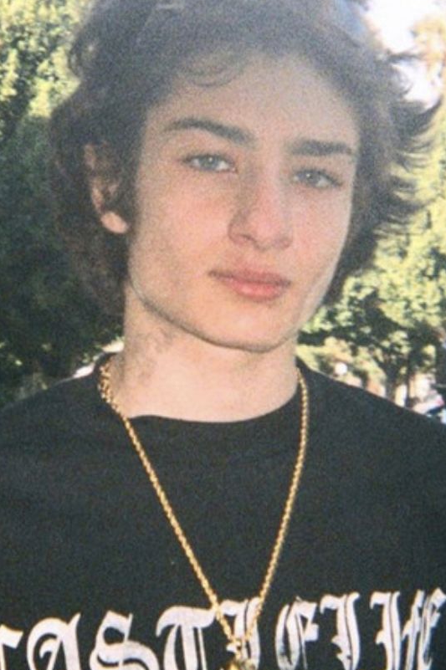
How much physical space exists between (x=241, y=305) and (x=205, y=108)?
228 millimetres

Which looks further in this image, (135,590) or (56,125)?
(56,125)

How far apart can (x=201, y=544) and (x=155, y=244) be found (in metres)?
0.34

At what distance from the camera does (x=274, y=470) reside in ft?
5.46

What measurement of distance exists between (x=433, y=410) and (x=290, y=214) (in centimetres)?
330

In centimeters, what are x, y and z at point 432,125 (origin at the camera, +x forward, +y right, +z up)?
(209, 30, 30)

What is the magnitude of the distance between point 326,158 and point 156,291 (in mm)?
247

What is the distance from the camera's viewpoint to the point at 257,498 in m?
1.64

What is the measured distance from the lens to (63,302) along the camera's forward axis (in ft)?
77.3

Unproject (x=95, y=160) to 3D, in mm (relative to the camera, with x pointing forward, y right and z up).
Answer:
(1858, -161, 222)

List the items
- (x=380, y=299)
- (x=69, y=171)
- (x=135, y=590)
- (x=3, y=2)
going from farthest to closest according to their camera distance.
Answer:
(x=380, y=299) → (x=3, y=2) → (x=69, y=171) → (x=135, y=590)

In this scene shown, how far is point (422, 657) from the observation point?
165 centimetres

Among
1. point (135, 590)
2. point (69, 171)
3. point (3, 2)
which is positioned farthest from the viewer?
point (3, 2)

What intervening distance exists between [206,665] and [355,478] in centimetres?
28

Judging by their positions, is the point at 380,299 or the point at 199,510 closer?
the point at 199,510

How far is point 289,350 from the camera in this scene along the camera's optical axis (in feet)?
5.65

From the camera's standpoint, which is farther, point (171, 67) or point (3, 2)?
point (3, 2)

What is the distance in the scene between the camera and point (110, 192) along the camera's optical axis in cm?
181

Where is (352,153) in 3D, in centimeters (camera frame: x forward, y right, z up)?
(173, 15, 21)

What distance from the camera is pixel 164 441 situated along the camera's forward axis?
5.38ft

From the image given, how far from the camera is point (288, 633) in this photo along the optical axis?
1.60m

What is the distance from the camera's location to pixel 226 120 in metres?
1.63

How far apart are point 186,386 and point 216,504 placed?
140 millimetres
